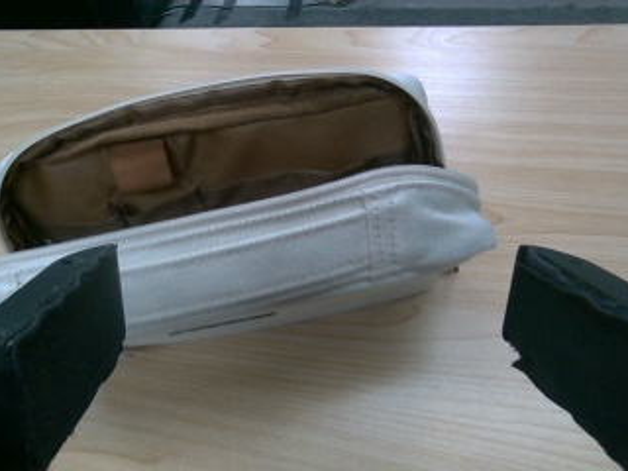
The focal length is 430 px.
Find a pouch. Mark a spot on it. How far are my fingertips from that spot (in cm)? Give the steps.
Where the fingertips would meet: pixel (311, 260), depth ≈ 11.2 cm
Pouch: pixel (256, 265), depth ≈ 15.5 cm
Ahead = object depth - fingertip depth = 15.5 - 11.2 = 4.3 cm
Right of the fingertips ≈ -1.7 cm
Down from the fingertips ≈ 0.5 cm
Distance = sqrt(ahead^2 + right^2 + down^2) = sqrt(4.3^2 + (-1.7)^2 + 0.5^2) = 4.7 cm
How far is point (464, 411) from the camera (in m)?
0.20
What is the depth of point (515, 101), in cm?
29.2
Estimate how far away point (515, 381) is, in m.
0.20
